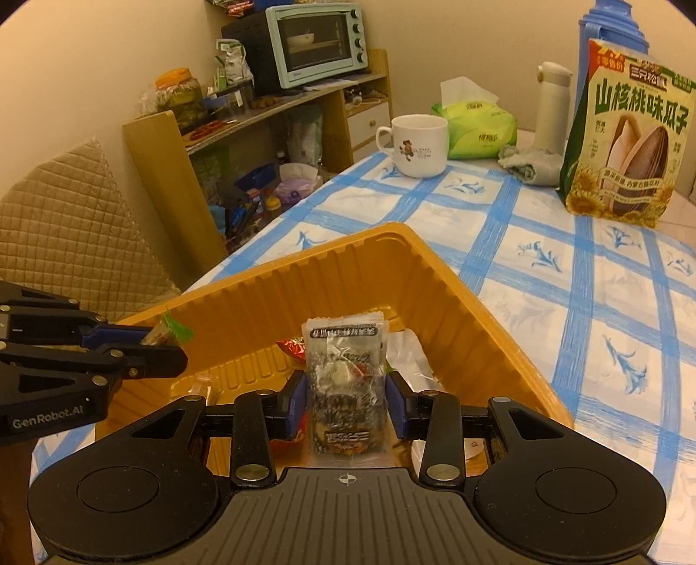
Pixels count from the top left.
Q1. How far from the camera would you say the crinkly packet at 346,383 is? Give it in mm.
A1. 134 mm

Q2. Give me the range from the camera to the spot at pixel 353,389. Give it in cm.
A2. 13.3 cm

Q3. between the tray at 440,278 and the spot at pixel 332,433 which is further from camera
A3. the tray at 440,278

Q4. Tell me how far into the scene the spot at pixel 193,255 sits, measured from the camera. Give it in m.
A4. 0.969 m

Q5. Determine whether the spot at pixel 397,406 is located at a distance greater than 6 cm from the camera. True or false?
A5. true

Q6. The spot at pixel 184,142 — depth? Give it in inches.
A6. 25.3 in

